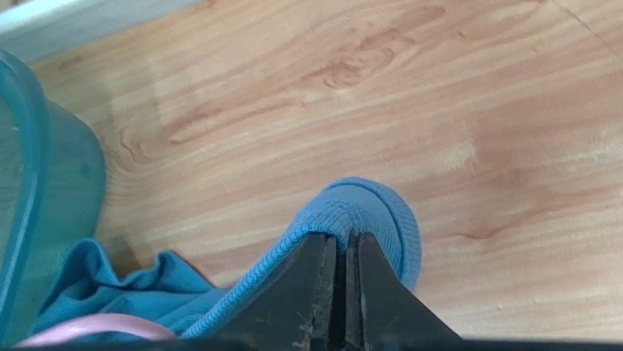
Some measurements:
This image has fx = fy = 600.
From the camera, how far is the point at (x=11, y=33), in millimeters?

437 millimeters.

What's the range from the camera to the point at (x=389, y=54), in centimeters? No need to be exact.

35 centimeters.

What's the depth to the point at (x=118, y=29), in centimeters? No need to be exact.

45 centimeters.

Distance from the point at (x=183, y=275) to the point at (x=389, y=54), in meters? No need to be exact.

0.20 meters.

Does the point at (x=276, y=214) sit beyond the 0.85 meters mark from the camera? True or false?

False.

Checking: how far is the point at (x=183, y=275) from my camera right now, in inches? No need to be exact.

16 inches.

